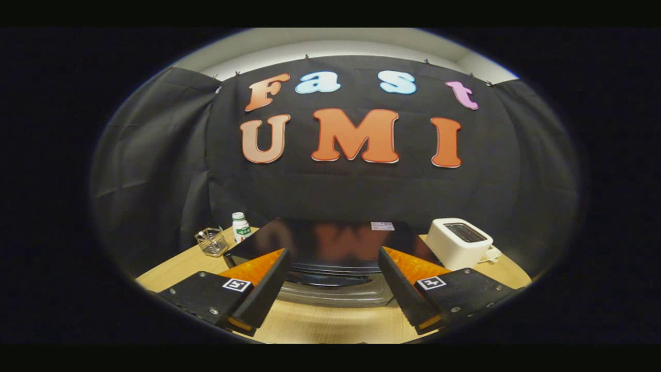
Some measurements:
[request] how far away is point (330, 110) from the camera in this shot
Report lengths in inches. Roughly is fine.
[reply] 25 in
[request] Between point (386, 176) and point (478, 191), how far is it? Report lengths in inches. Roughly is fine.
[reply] 20 in
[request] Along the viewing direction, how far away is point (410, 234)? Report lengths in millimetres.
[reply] 344 mm
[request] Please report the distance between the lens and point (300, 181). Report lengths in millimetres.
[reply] 740 mm
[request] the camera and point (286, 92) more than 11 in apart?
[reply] yes
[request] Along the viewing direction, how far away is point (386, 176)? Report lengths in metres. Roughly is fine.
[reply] 0.68 m
